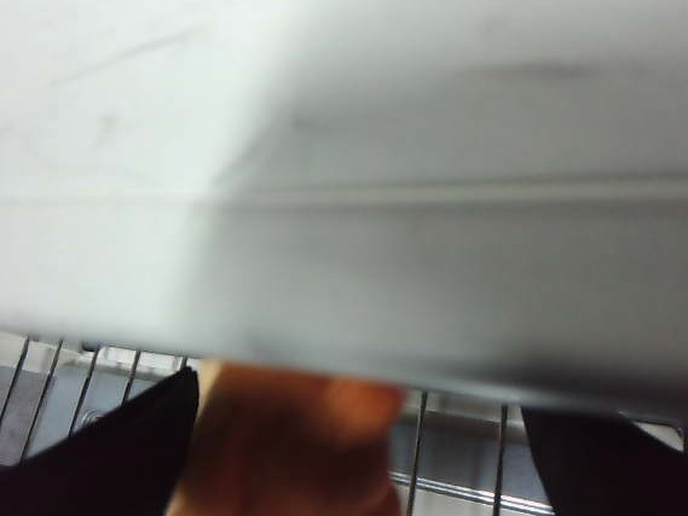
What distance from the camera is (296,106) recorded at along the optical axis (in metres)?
0.11

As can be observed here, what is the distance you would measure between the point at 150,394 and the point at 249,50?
2.94 inches

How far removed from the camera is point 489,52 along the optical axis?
0.10 metres

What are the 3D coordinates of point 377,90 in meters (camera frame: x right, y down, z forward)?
(0.007, -0.033, 0.107)

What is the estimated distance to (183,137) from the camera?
124mm

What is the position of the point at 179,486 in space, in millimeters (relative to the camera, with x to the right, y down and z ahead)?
(-35, 49, 118)

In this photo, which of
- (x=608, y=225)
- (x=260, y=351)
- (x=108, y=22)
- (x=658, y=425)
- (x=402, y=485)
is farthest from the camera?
(x=402, y=485)

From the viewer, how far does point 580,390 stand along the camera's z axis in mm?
94

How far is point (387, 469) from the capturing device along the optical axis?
126mm

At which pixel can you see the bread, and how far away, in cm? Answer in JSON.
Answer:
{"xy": [289, 459], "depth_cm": 11.8}

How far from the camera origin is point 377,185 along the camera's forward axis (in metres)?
0.10

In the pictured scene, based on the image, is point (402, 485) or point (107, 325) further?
point (402, 485)

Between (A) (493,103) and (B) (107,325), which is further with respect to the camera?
(B) (107,325)

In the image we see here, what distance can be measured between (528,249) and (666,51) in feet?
0.13

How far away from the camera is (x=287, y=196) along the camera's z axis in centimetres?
11.2

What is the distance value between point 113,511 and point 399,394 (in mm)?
63

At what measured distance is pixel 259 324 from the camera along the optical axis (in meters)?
0.11
